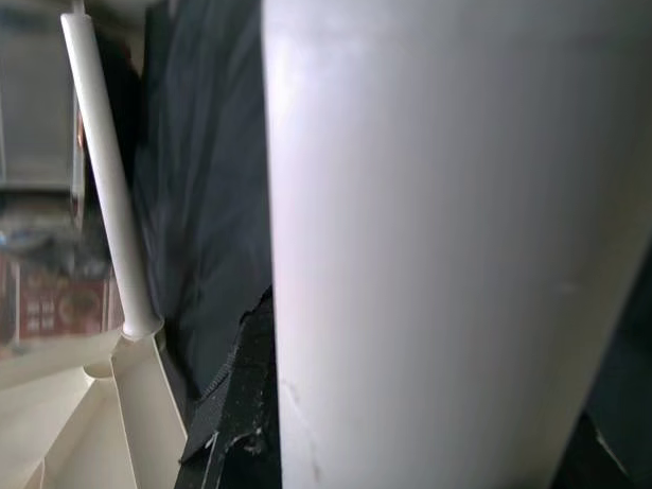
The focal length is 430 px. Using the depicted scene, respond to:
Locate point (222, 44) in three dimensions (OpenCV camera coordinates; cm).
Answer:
(-6.8, -13.2, 28.2)

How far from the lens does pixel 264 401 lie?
64mm

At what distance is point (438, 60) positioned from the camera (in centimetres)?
4.4

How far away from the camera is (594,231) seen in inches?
1.90

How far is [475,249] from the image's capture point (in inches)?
1.95

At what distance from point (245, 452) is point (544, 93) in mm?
58

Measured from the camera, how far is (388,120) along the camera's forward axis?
47 millimetres

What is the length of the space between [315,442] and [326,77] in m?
0.046

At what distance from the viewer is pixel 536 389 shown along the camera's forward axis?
0.186 ft

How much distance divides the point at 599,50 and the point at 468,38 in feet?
0.042

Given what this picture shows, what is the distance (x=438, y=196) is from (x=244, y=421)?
0.136ft

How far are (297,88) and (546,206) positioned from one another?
31mm

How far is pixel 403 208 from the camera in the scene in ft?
0.162

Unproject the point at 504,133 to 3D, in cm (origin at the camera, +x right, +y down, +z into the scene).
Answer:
(1.9, -1.2, 4.5)

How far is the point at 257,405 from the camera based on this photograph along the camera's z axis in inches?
2.51

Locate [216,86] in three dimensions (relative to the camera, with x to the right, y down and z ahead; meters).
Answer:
(-0.073, -0.106, 0.289)

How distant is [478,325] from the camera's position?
0.172 feet
